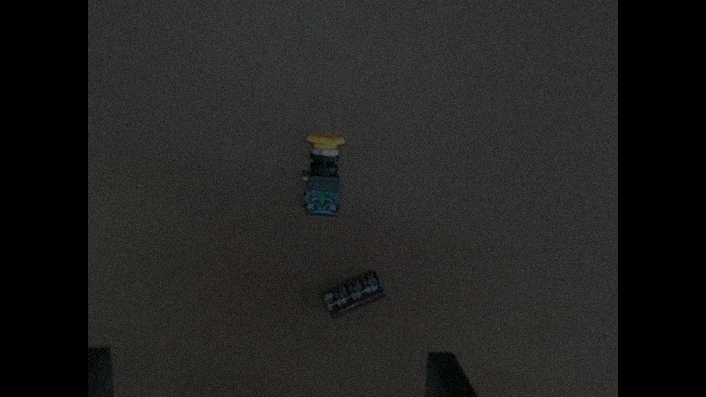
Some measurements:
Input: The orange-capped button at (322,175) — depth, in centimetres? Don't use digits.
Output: fifty-three centimetres
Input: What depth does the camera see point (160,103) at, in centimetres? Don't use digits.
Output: fifty-three centimetres
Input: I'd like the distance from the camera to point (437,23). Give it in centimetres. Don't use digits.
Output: fifty-four centimetres
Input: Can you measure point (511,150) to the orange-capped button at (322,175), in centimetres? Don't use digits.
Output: twenty centimetres
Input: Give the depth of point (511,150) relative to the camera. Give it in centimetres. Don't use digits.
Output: fifty-seven centimetres
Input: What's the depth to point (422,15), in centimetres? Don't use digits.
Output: fifty-four centimetres
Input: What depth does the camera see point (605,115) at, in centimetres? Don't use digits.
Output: fifty-eight centimetres
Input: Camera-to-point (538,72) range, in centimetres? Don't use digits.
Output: fifty-six centimetres
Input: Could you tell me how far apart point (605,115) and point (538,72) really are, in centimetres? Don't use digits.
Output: nine centimetres
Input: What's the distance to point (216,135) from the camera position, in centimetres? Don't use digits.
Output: fifty-four centimetres
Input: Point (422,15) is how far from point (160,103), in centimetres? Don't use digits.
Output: twenty-eight centimetres
